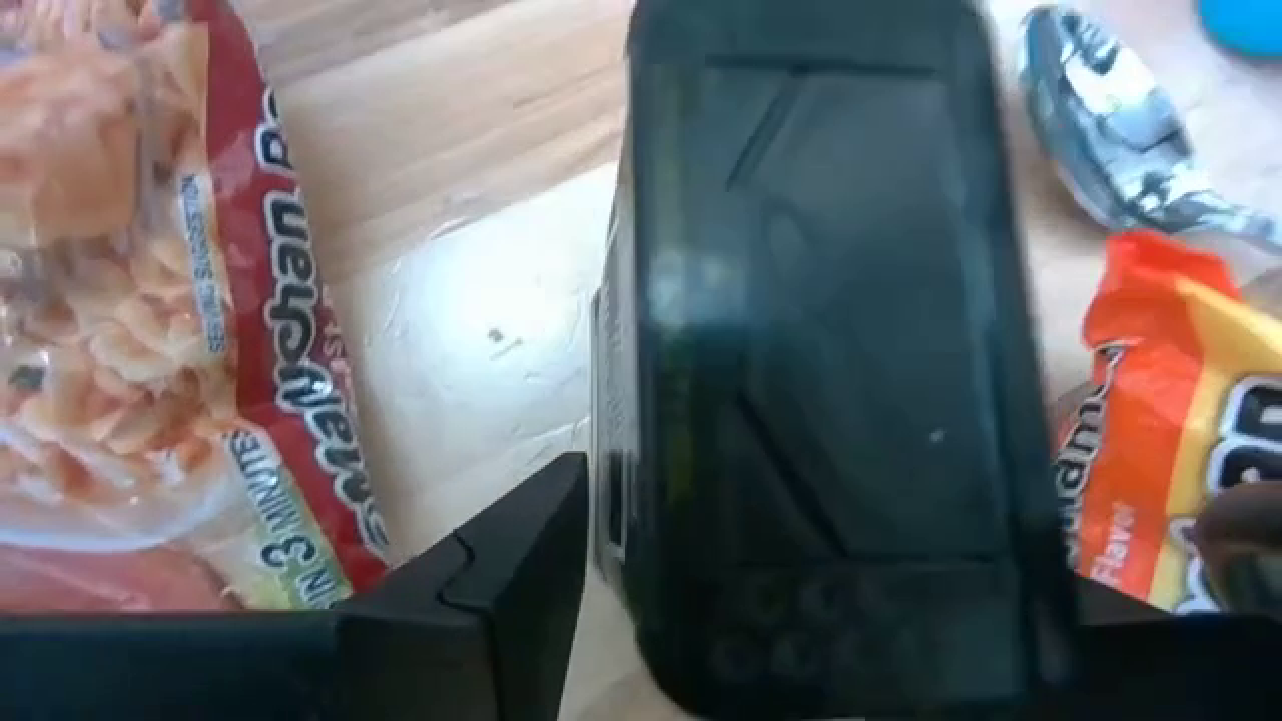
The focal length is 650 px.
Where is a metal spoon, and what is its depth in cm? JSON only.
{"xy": [1102, 111], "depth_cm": 12.7}
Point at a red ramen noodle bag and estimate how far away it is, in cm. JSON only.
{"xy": [189, 503], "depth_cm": 7.8}
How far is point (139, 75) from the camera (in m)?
0.09
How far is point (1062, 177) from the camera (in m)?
0.13
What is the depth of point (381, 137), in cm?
12.9
